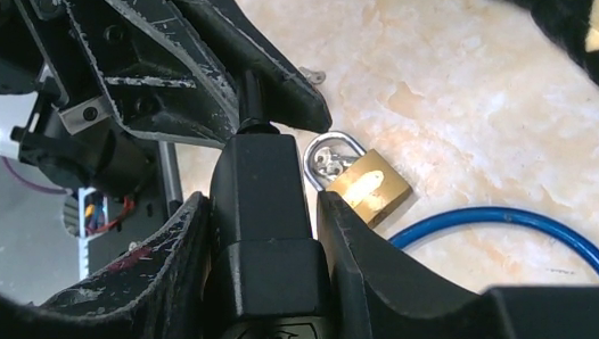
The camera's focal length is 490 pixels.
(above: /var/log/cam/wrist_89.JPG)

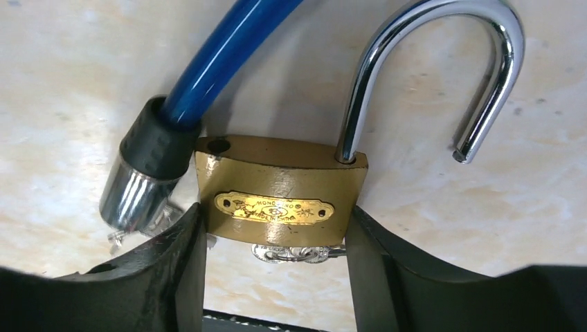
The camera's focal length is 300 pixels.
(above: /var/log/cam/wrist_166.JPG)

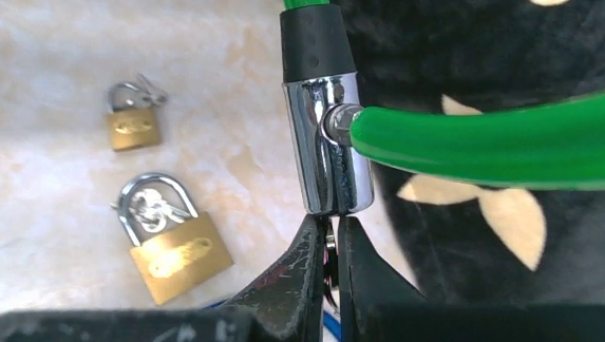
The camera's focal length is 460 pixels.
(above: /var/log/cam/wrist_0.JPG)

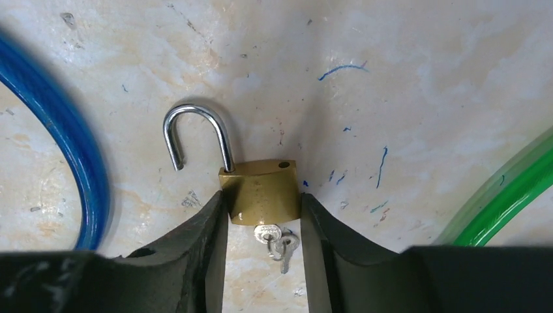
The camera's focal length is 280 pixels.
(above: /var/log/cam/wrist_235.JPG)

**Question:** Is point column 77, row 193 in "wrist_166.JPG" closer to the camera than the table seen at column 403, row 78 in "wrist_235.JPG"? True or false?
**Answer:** false

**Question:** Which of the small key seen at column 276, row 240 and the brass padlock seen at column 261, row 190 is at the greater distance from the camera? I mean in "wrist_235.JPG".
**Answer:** the small key

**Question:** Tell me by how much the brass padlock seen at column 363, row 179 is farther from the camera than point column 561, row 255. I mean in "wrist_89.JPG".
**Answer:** ~2.5 inches

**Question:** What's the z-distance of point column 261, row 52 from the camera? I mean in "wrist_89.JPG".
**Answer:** ~6.2 inches

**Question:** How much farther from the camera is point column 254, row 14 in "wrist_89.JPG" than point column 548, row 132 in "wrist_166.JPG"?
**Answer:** 17.8 inches

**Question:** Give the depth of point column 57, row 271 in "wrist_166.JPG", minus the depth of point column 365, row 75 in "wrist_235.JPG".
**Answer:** 2.9 inches

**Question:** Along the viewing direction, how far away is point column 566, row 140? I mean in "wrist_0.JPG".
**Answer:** ~2.3 inches

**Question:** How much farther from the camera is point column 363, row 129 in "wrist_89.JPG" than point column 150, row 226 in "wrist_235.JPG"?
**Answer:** 11.5 inches

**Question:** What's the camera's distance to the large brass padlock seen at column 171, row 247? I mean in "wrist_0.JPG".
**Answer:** ~14.7 inches

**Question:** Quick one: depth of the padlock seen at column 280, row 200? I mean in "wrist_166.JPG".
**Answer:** ~4.4 inches

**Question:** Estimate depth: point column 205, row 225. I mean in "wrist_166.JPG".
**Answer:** ~4.3 inches

